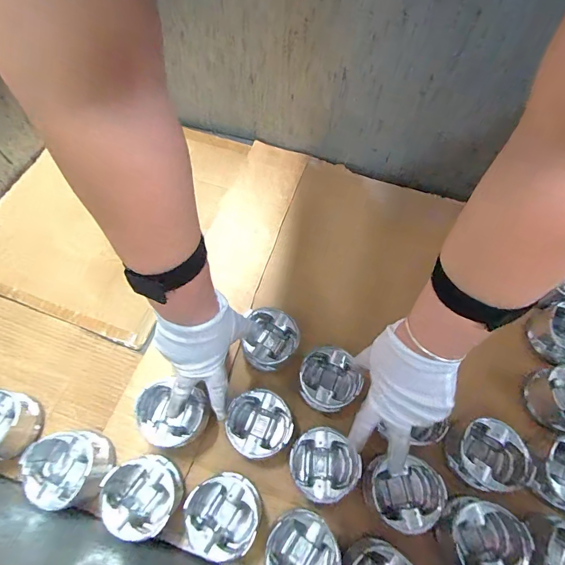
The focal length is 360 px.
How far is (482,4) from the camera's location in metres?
0.45

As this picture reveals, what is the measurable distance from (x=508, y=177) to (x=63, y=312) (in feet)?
2.09

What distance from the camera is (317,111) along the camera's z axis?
0.66 meters

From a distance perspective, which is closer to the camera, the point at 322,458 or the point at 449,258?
the point at 449,258

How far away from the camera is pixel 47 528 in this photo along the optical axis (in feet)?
1.39

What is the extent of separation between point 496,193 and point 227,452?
18.02 inches

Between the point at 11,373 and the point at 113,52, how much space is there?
1.798ft

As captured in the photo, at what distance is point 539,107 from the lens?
0.22 meters

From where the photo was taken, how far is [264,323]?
1.829 ft

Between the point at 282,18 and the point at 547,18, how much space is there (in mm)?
343

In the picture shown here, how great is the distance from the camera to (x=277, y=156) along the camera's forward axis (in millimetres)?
741

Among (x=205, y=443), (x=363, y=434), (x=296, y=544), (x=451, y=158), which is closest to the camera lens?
(x=363, y=434)

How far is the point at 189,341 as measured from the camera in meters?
0.38

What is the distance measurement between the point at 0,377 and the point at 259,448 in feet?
1.38

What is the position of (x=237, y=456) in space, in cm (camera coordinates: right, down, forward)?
(-6.4, 24.4, 50.6)

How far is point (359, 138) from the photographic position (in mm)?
680

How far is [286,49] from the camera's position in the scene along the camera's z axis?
0.58 metres

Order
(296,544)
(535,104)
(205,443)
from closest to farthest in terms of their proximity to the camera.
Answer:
(535,104), (296,544), (205,443)

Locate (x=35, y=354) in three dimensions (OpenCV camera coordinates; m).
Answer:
(-0.394, 0.115, 0.573)

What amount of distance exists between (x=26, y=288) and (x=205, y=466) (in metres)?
0.43

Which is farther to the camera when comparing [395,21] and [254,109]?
[254,109]

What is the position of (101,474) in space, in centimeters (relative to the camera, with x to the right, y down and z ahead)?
(-23.3, 24.6, 46.3)

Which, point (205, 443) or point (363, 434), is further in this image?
point (205, 443)
